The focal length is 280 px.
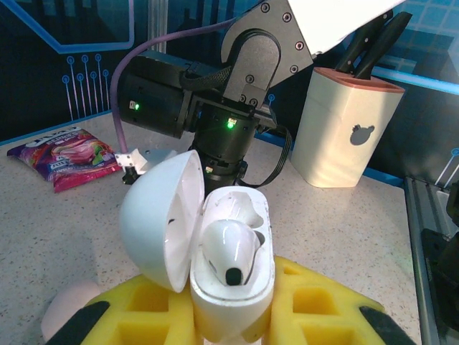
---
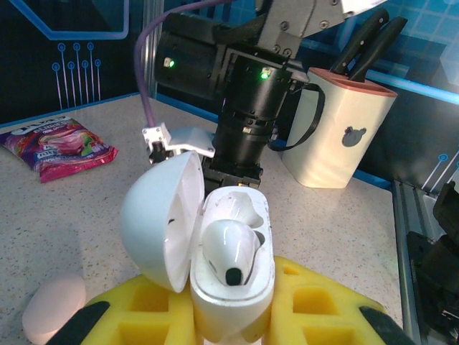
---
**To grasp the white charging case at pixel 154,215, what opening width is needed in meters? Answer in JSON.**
{"value_m": 0.044}

